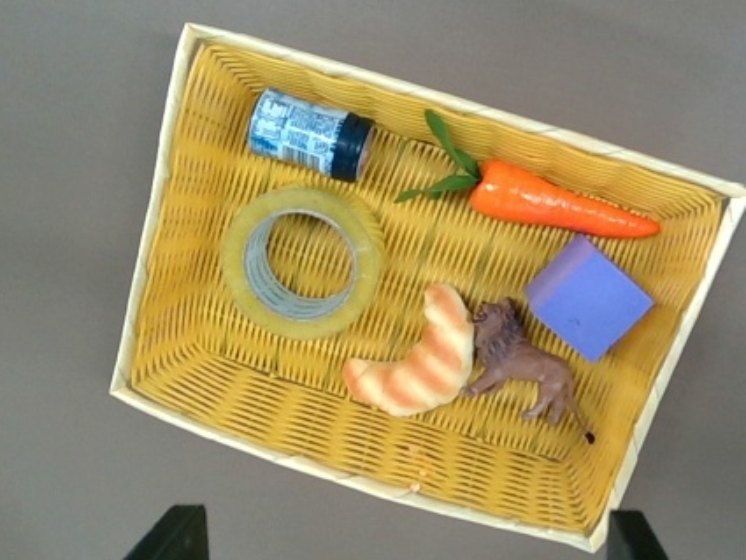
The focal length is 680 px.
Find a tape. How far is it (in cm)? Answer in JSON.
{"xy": [265, 301], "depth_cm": 50.0}
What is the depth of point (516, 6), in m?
0.492
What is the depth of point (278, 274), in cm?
54.2
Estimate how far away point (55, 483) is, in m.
0.593
